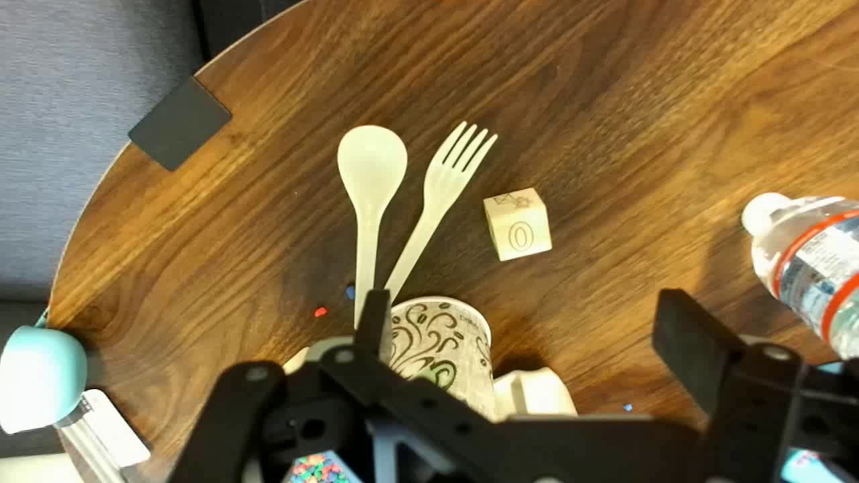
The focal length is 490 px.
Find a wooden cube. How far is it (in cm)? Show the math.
Position in the image: (517, 224)
Opposite edges: (511, 192), (527, 255)
Span in pixels = √((527 − 511)² + (255 − 192)²) = 65 px
Real span ≈ 3.8 cm
Depth = focal length × real span ÷ span in pixels = 490 × 3.8 ÷ 65 = 28.6 cm
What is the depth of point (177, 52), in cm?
84.7
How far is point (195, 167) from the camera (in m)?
0.272
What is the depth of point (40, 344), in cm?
29.5
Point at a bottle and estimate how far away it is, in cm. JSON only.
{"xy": [815, 262], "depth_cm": 23.4}
